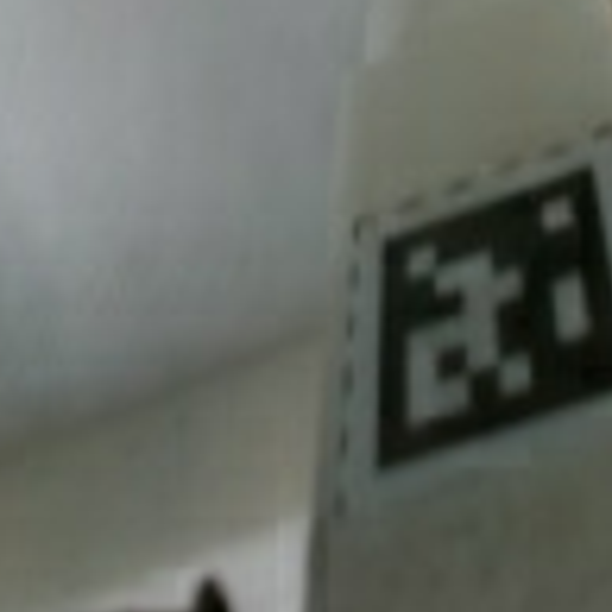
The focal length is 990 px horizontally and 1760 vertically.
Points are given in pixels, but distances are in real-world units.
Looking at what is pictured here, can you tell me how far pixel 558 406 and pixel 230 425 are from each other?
8.1cm

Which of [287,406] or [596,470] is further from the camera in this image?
[287,406]

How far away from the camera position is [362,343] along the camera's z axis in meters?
0.09

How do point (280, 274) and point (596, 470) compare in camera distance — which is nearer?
point (596, 470)

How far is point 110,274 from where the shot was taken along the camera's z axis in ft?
0.52

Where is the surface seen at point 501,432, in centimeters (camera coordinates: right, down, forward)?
(1.5, 0.6, 7.9)

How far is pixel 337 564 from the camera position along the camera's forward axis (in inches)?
3.04

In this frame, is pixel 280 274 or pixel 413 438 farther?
pixel 280 274

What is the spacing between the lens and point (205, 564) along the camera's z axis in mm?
140

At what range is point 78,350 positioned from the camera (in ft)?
0.53

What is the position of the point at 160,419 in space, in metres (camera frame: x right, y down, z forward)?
(-0.022, 0.010, 0.159)

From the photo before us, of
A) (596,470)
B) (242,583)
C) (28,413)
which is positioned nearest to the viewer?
(596,470)

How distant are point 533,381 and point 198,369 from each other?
0.286 feet

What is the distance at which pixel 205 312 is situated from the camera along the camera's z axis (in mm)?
158

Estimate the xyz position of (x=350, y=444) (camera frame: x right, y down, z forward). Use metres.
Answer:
(0.004, 0.006, 0.084)

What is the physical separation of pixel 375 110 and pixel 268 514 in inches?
1.80

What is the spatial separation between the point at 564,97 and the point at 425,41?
0.82 inches

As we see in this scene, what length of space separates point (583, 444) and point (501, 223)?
21 mm

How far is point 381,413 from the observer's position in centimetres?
8.5

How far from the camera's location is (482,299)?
88mm

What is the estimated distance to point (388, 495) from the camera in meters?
0.08

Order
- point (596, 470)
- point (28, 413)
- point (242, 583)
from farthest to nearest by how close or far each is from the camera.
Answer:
point (28, 413) → point (242, 583) → point (596, 470)
